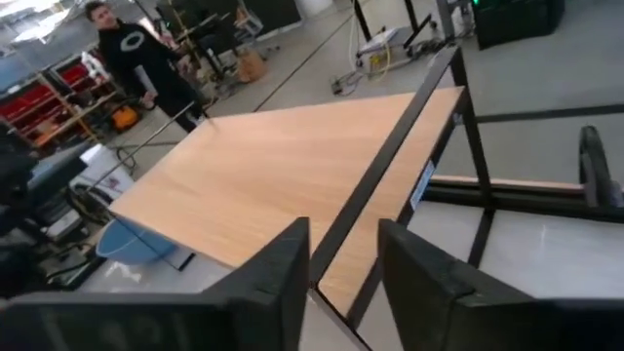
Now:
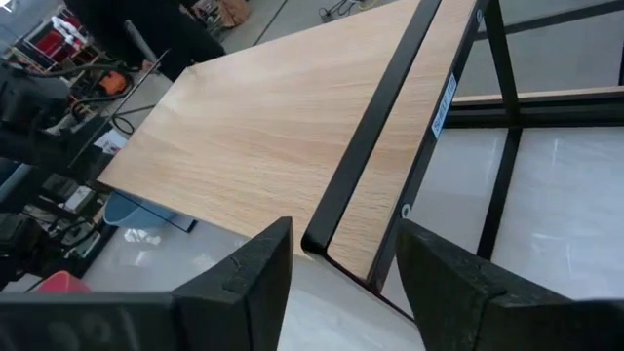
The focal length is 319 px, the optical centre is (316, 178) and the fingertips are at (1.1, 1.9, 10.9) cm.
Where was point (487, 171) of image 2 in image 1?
[463, 243]
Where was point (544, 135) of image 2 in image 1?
[513, 217]
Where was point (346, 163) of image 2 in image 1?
[342, 217]
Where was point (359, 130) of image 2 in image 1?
[353, 195]
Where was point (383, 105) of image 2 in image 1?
[374, 177]
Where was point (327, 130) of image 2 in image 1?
[327, 191]
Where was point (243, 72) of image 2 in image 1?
[259, 131]
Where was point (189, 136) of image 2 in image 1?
[203, 181]
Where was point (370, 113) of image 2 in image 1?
[363, 183]
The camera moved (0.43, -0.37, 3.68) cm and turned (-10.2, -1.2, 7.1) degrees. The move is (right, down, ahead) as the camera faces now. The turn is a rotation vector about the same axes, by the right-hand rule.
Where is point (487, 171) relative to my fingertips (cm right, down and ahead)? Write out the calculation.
In image 1: (463, 243)
Lens distortion: small
Without the rotation = (463, 243) rotated by (10.2, 1.2, -7.1) degrees = (472, 167)
Parallax in x = 472 - 487 = -15 px
Pixels from centre = 472 - 316 = 156 px
Depth = (focal length · move right - pixels from centre · move ahead) / parallax = (319 · 0.43 - 156 · 3.68) / (-15) = (137.17 - 574.08) / (-15) = -436.91 / (-15) = 29.1 cm
Right of the camera = (x - centre x) · depth / focal length = (487 - 316) · 29.1 / 319 = 15.6 cm
Down from the camera = (y - centre y) · depth / focal length = (171 - 178) · 29.1 / 319 = -0.6 cm
Offset = (right, down, depth) - fingertips = (15.6, -0.6, 29.1) - (1.1, 1.9, 10.9) = (14.5, -2.5, 18.2) cm
Would the fingertips close on that exact spot? no
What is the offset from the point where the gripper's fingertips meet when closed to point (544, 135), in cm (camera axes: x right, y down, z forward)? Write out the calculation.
In image 1: (513, 217)
Lens distortion: small
Without the rotation = (513, 217) rotated by (10.2, 1.2, -7.1) degrees = (522, 135)
Parallax in x = 522 - 544 = -22 px
Pixels from centre = 522 - 316 = 206 px
Depth = (focal length · move right - pixels from centre · move ahead) / parallax = (319 · 0.43 - 206 · 3.68) / (-22) = (137.17 - 758.08) / (-22) = -620.91 / (-22) = 28.2 cm
Right of the camera ≈ 20.4 cm
Down from the camera ≈ -3.9 cm
Offset = (right, down, depth) - fingertips = (20.4, -3.9, 28.2) - (1.1, 1.9, 10.9) = (19.3, -5.8, 17.3) cm
Would the fingertips close on that exact spot? no
